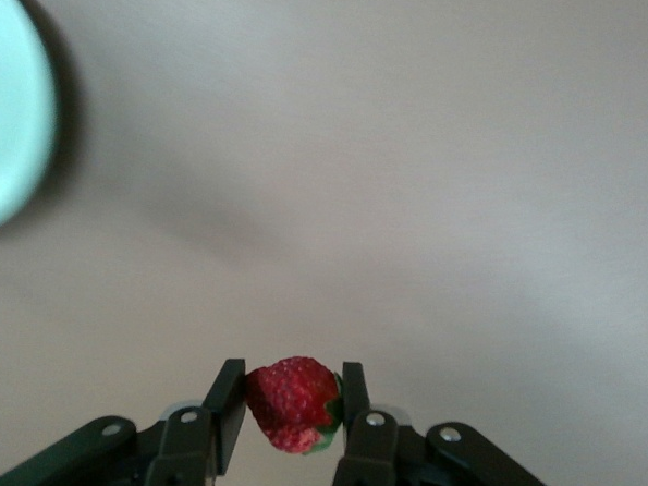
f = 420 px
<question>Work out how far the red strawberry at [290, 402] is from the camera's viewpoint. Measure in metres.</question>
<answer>Roughly 0.137m from the viewpoint.</answer>
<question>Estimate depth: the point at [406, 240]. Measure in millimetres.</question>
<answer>Approximately 294mm.</answer>
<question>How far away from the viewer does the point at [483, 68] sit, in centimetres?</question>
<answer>Estimated at 27.0cm.</answer>
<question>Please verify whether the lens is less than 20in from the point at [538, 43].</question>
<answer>yes</answer>
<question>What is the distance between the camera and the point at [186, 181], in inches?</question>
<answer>About 11.6in from the camera.</answer>
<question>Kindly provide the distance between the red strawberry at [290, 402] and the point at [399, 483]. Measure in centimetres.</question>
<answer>roughly 4.4cm</answer>
